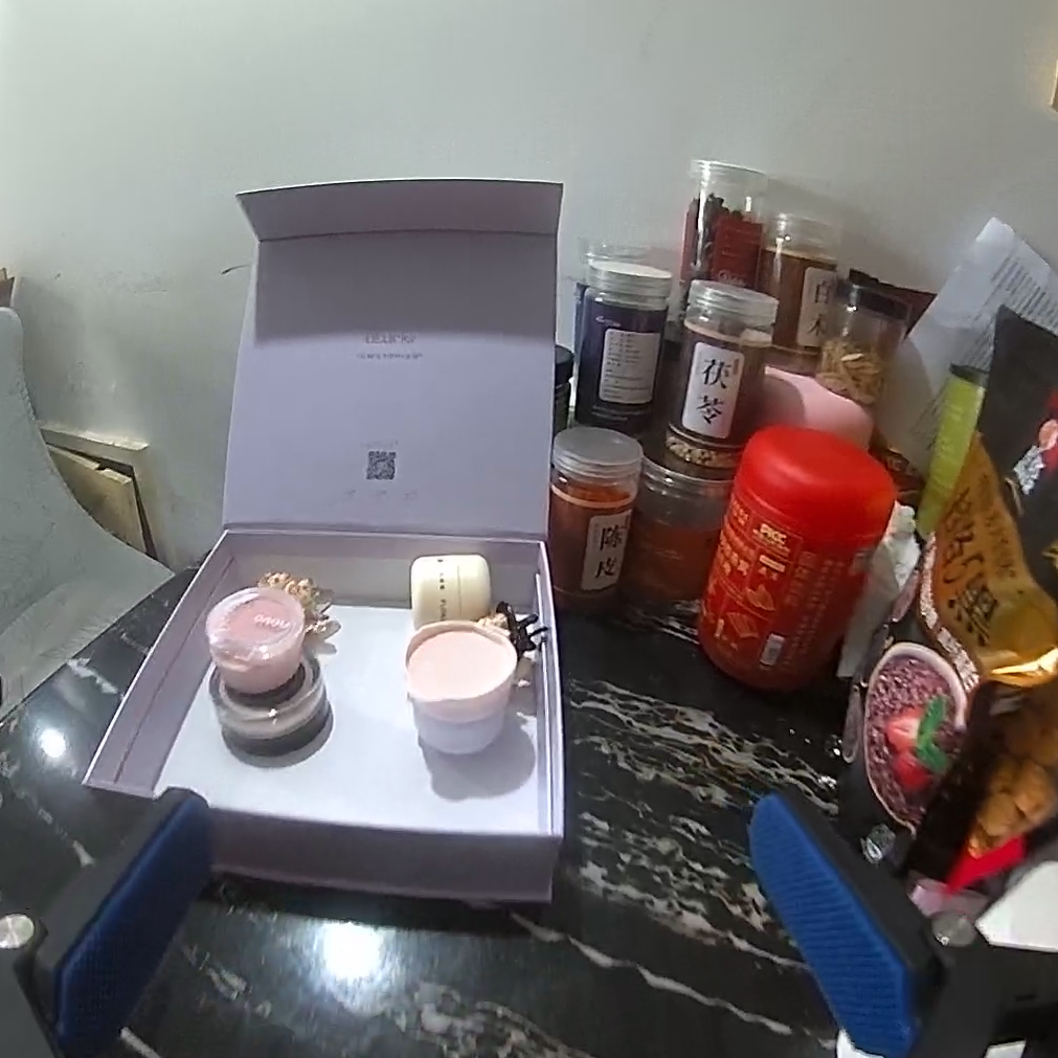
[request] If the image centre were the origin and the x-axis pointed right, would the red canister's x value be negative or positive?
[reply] Positive.
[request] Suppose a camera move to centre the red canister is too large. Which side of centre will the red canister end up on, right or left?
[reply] Left.
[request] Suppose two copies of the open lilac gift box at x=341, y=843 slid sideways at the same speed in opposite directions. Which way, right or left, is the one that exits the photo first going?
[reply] Left.
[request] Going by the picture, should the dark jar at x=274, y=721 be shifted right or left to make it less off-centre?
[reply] Right.
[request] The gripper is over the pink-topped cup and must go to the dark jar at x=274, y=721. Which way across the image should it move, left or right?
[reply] Left.
